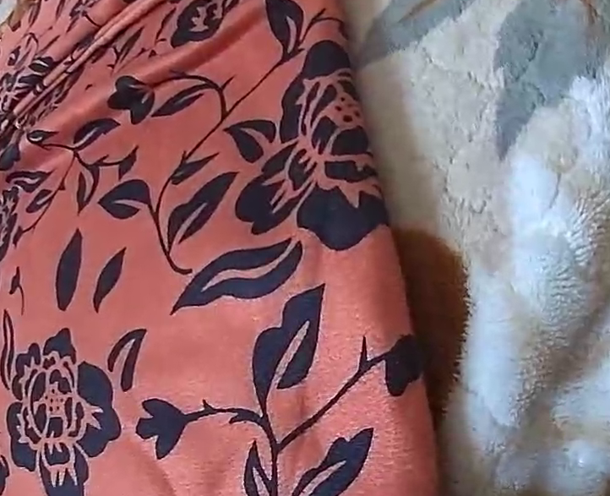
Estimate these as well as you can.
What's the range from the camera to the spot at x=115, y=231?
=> The spot at x=115, y=231 sits about 18.9 cm away.
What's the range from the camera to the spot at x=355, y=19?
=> The spot at x=355, y=19 sits about 16.9 cm away.
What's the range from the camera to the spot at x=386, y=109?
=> The spot at x=386, y=109 sits about 14.7 cm away.
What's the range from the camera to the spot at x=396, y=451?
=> The spot at x=396, y=451 sits about 10.6 cm away.
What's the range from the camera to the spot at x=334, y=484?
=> The spot at x=334, y=484 sits about 11.7 cm away.
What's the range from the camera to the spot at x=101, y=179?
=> The spot at x=101, y=179 sits about 21.0 cm away.
